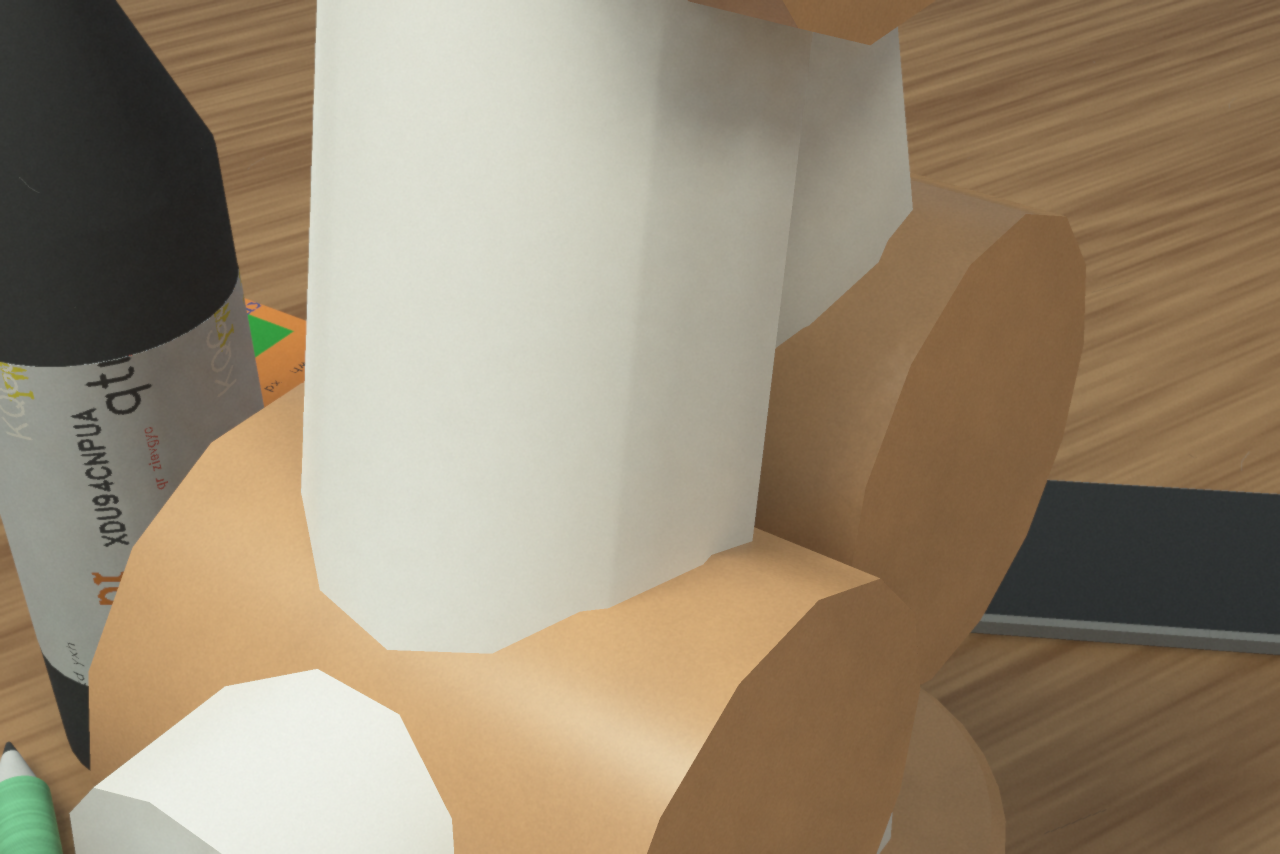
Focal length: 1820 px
camera depth of the spot at (1223, 540) (cm)	60.3
range offset the spot at (888, 826) behind the spot at (668, 257) (cm)	18.6
the spot at (1048, 625) depth estimate (cm)	57.4
the spot at (277, 700) camera range (cm)	29.7
farther object (the spot at (1075, 536) | the spot at (863, 210))	spot at (1075, 536)
measured distance the spot at (668, 257) to the spot at (888, 826) (cm)	23.3
